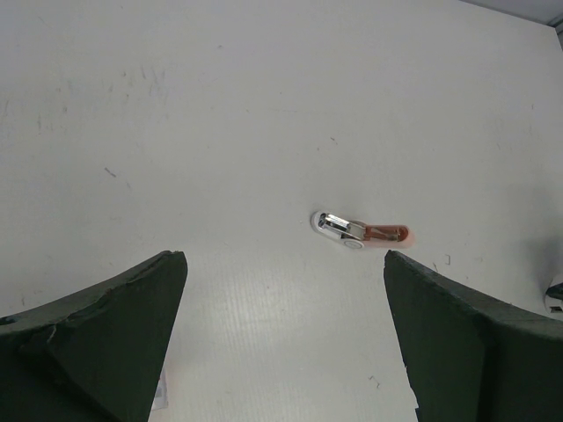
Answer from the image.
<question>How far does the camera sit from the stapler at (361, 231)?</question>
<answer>Around 15.6 inches.</answer>
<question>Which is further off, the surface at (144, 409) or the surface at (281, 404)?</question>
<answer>The farther one is the surface at (281, 404).</answer>
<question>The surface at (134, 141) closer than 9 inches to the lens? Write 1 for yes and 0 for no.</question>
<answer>0</answer>
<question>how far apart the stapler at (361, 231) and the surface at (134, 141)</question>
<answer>That's roughly 10.3 inches.</answer>
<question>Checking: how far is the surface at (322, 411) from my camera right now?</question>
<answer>13.9 inches.</answer>
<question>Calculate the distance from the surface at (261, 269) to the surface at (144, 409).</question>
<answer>Somewhere around 10.0 inches.</answer>
